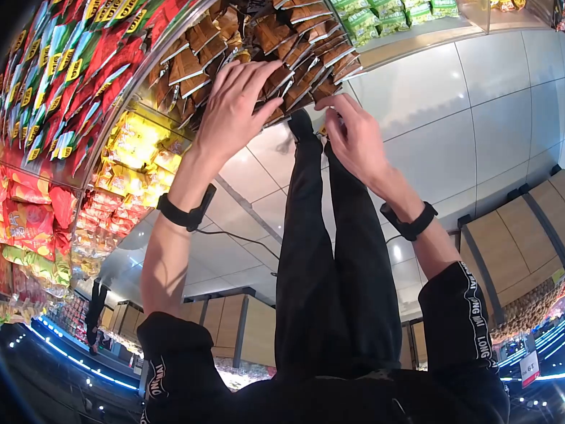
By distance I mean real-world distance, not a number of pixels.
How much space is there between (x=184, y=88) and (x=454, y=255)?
1.625ft

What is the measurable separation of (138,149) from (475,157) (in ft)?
5.276

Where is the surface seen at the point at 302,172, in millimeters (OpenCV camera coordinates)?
(78, -158, 873)

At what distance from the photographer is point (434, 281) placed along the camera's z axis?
11.45 inches

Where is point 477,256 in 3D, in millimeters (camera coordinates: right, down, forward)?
(1335, 316, 1051)

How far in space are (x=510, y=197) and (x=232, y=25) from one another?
2.170 metres

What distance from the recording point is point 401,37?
0.270 metres

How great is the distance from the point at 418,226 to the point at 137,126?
1.606ft

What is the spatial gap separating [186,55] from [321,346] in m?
0.615

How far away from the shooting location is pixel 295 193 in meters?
0.789

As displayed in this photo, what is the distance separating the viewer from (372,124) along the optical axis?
26.0 cm

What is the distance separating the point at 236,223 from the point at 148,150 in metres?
1.218

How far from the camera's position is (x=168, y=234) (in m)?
0.269

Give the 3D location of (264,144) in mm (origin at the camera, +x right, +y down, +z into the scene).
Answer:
(-95, -351, 1106)

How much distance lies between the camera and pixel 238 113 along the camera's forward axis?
246mm

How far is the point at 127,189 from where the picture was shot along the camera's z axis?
1.314ft

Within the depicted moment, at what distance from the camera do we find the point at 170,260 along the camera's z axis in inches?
10.77

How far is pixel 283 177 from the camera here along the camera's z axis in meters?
1.250
